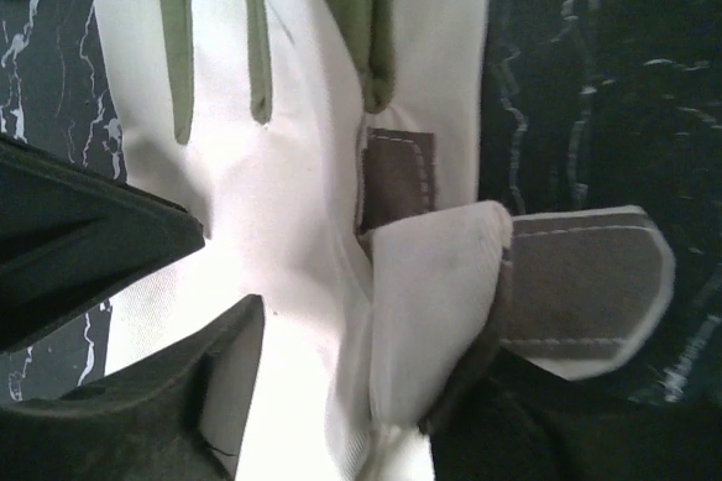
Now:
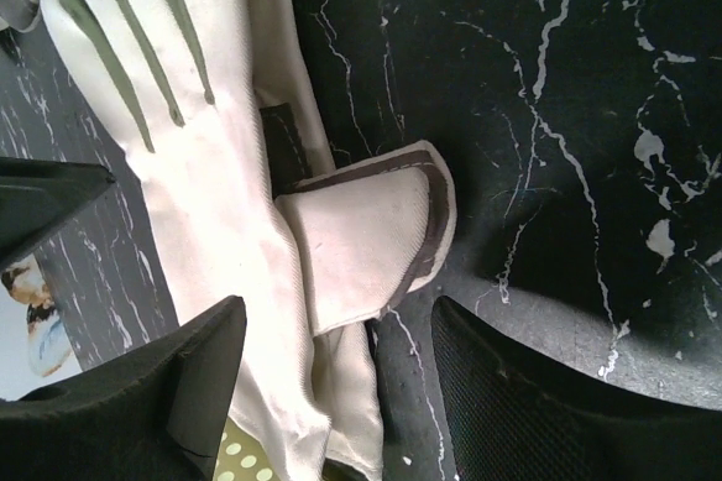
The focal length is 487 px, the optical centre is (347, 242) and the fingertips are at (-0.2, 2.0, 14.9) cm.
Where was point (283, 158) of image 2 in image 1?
[405, 191]
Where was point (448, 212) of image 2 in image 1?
[657, 289]
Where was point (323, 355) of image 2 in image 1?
[375, 448]
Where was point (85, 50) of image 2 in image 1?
out of view
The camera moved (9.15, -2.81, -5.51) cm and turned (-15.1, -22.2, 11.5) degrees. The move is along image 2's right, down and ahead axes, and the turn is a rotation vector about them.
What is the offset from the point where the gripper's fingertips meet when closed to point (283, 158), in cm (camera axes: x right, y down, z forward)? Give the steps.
Match in image 1: (405, 191)
Lens distortion: small
Corrected for the turn = (405, 191) rotated by (15.1, 22.2, -11.5) degrees = (600, 2)
Parallax in x = 600 - 283 = 317 px
Pixels from centre = 600 - 347 = 253 px
Depth = (focal length × move right - pixels from centre × move ahead) / parallax = (487 × 9.15 - 253 × (-5.51)) / 317 = (4456.05 - (-1394.03)) / 317 = 5850.08 / 317 = 18.5 cm
Right of the camera = (x - centre x) × depth / focal length = (283 - 347) × 18.5 / 487 = -2.4 cm
Down from the camera = (y - centre y) × depth / focal length = (158 - 242) × 18.5 / 487 = -3.2 cm
From the fingertips = (right, down, depth) - fingertips = (-2.4, -3.2, 18.5) - (-0.2, 2.0, 14.9) = (-2.2, -5.2, 3.6) cm
If I closed now, would that point be between the fingertips? no
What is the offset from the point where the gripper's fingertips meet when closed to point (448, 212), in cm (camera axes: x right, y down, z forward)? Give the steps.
Match in image 1: (657, 289)
Lens distortion: small
Corrected for the turn = (657, 289) rotated by (15.1, 22.2, -11.5) degrees = (1044, 29)
Parallax in x = 1044 - 448 = 596 px
Pixels from centre = 1044 - 347 = 697 px
Depth = (focal length × move right - pixels from centre × move ahead) / parallax = (487 × 9.15 - 697 × (-5.51)) / 596 = (4456.05 - (-3840.47)) / 596 = 8296.52 / 596 = 13.9 cm
Right of the camera = (x - centre x) × depth / focal length = (448 - 347) × 13.9 / 487 = 2.9 cm
Down from the camera = (y - centre y) × depth / focal length = (212 - 242) × 13.9 / 487 = -0.9 cm
From the fingertips = (right, down, depth) - fingertips = (2.9, -0.9, 13.9) - (-0.2, 2.0, 14.9) = (3.1, -2.9, -1.0) cm
If I closed now, would that point be between the fingertips? no
